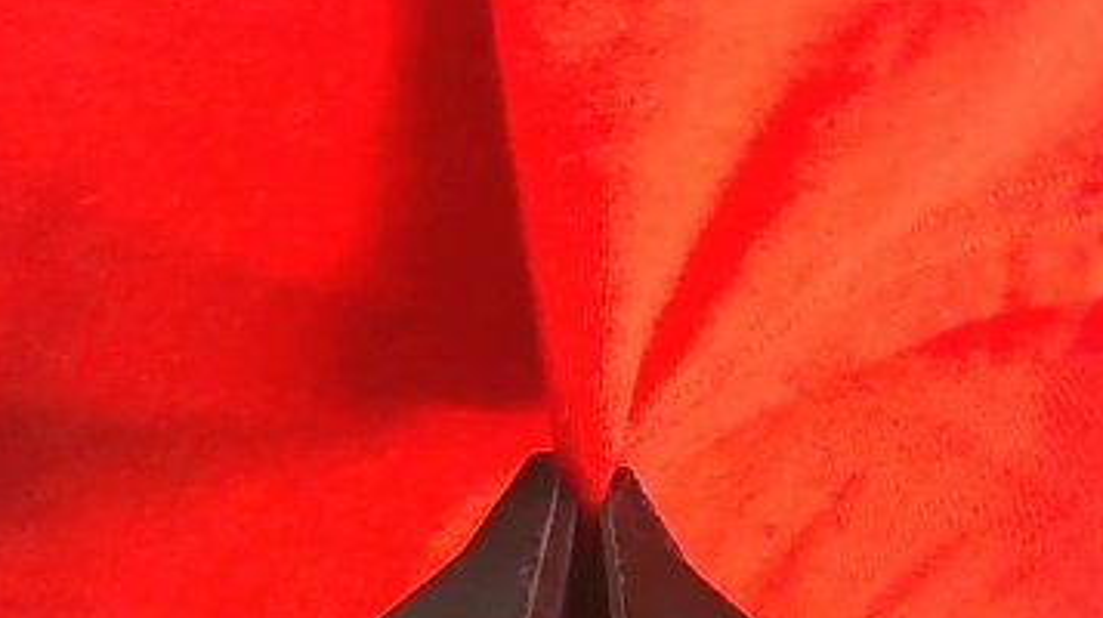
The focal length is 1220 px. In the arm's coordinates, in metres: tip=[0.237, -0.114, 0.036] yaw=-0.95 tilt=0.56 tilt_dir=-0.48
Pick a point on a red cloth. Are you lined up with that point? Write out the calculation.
Red cloth: at (261, 66)
Going straight down, the gripper lands at: (516, 410)
Gap right in the image ≈ -0.025 m
Gap up in the image ≈ 0.052 m
Image right, in the arm's axes = (cos(yaw), sin(yaw)) = (cos(-0.95), sin(-0.95)) = (0.582, -0.813)
Image up, in the arm's axes = (-sin(yaw), cos(yaw)) = (0.813, 0.582)
Move = gap right · image right + gap up · image up = -0.025 · (0.582, -0.813) + 0.052 · (0.813, 0.582) = (0.028, 0.051) m
Goal = tip + move = (0.237, -0.114) + (0.028, 0.051) = (0.265, -0.063) m
Length of the move = √(0.028² + 0.051²) = 0.058 m
Lined up (within 0.02 m)? 0.058 ≥ 0.02, so no
